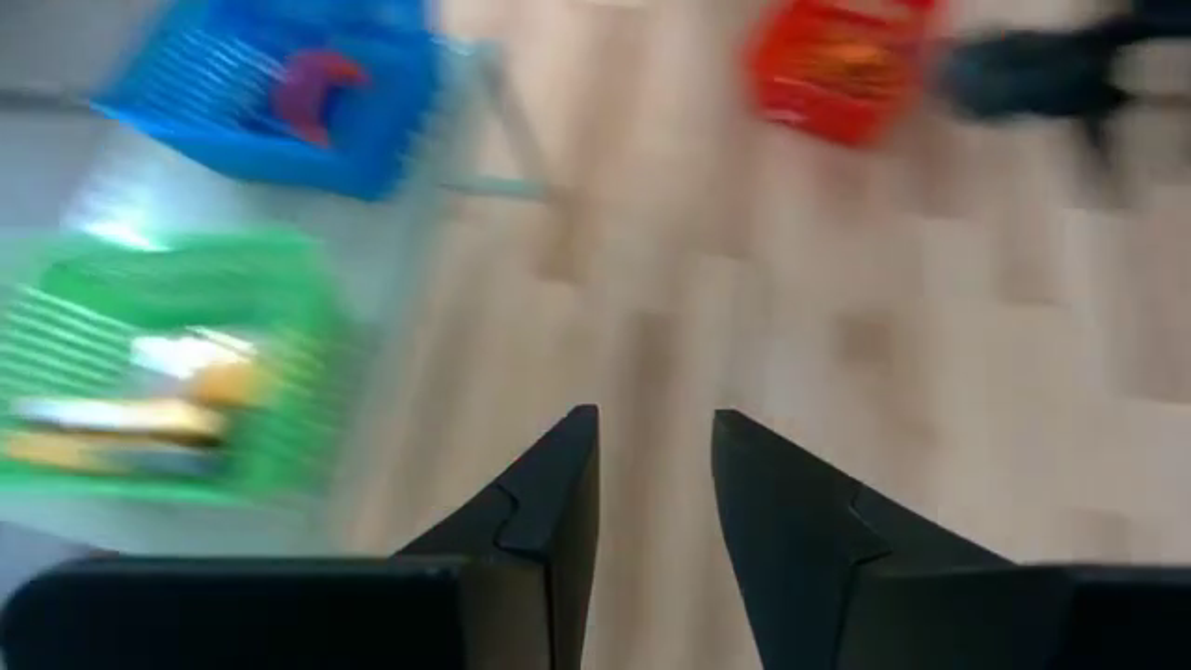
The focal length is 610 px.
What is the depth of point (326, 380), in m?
0.445
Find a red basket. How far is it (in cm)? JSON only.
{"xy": [825, 34], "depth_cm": 48.6}
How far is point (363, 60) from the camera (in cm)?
50.5
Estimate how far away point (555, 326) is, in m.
0.443
